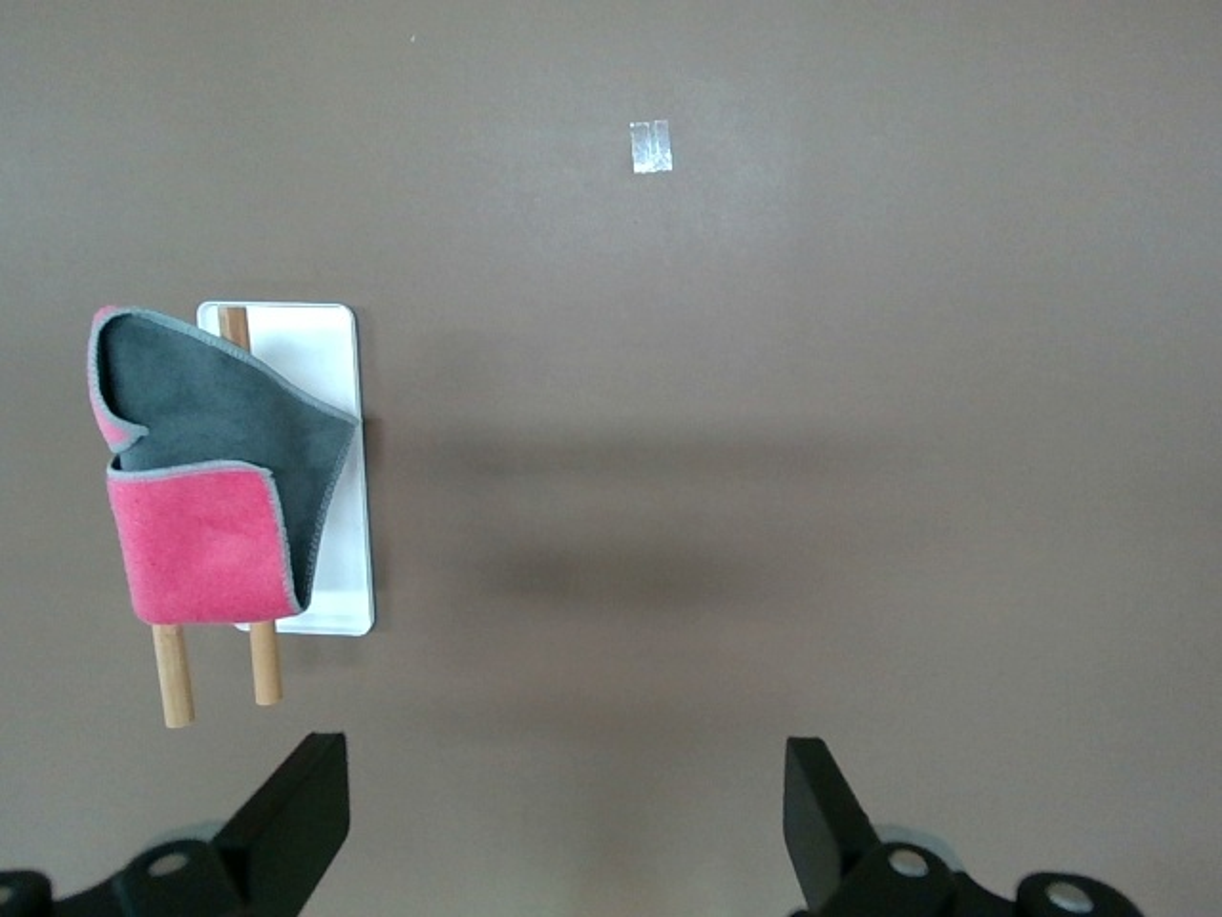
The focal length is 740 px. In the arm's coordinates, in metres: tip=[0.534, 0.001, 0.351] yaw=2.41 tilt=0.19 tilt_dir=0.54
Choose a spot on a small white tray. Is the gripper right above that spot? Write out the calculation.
Small white tray: at (302, 339)
Spot straight below the gripper: (629, 419)
Offset right in the picture ≈ -0.221 m
Offset up in the picture ≈ 0.059 m
Picture right, in the arm's axes = (cos(yaw), sin(yaw)) = (cos(2.41), sin(2.41)) = (-0.744, 0.668)
Picture up, in the arm's axes = (-sin(yaw), cos(yaw)) = (-0.668, -0.744)
Move = offset right * picture right + offset up * picture up = -0.221 * (-0.744, 0.668) + 0.059 * (-0.668, -0.744) = (0.125, -0.192) m
Goal = tip + move = (0.534, 0.001) + (0.125, -0.192) = (0.659, -0.191) m
Length of the move = sqrt(0.125^2 + (-0.192)^2) = 0.229 m
Lined up (within 0.02 m)? 0.229 >= 0.02, so no
